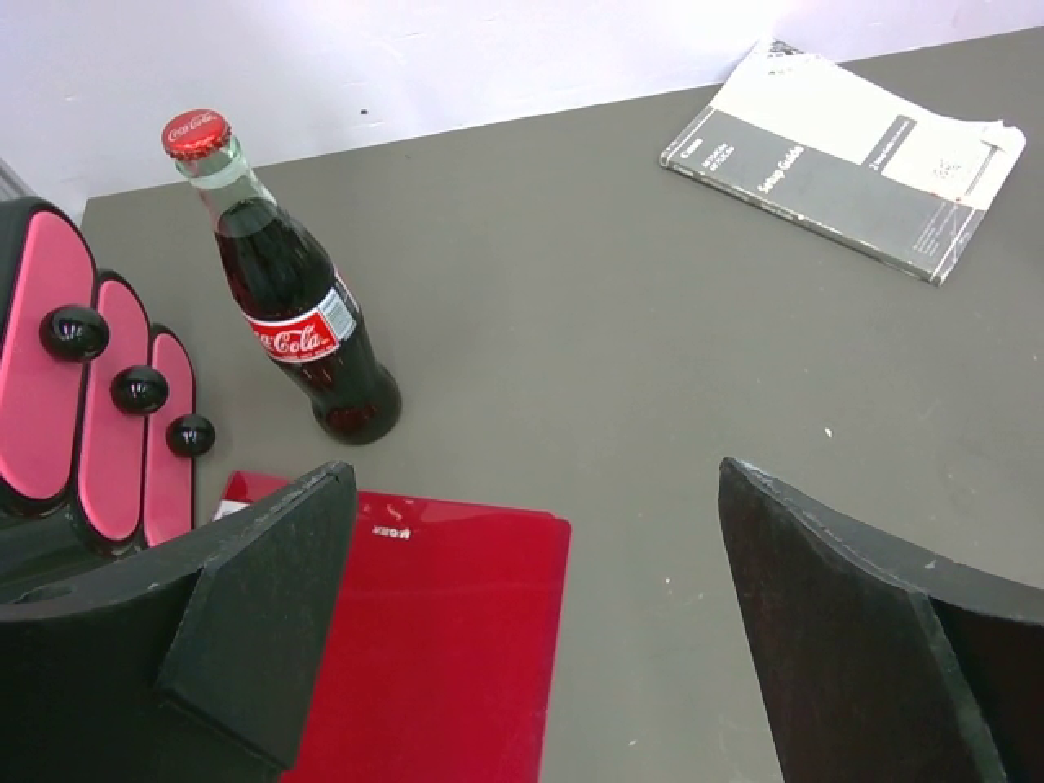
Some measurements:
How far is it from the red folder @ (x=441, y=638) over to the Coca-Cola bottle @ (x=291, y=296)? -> approximately 21.7 cm
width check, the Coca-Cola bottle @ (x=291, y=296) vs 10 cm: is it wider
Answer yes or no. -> no
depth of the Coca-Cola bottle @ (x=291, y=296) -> approximately 32.9 cm
